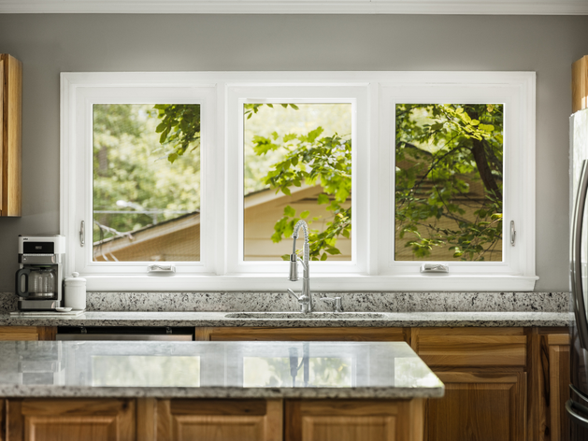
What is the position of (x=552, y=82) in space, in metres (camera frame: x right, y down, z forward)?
(1.45, -0.78, 3.03)

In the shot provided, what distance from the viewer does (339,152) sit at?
3.16 m

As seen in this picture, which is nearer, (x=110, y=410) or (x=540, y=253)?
(x=110, y=410)

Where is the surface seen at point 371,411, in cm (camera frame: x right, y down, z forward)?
(20, 48, 137)

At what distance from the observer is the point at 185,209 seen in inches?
123

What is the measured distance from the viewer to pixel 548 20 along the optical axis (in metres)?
3.04

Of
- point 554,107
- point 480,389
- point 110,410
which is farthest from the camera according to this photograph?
point 554,107

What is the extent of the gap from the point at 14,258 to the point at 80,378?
1966 mm

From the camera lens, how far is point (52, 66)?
10.0 ft

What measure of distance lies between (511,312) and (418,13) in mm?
1738

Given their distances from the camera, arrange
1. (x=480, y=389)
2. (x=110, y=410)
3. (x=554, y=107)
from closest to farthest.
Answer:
(x=110, y=410), (x=480, y=389), (x=554, y=107)

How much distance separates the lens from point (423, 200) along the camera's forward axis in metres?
3.11

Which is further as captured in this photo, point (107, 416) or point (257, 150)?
point (257, 150)

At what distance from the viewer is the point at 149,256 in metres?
3.14

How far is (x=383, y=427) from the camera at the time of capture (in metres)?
1.38

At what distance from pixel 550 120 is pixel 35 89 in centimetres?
290

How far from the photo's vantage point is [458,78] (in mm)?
3020

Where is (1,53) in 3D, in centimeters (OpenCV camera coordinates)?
(-163, -93, 301)

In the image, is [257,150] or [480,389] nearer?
[480,389]

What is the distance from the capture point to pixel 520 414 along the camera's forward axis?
2550mm

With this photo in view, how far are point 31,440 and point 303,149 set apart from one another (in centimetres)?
218

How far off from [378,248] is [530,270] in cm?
86

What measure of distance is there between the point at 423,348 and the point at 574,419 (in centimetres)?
68
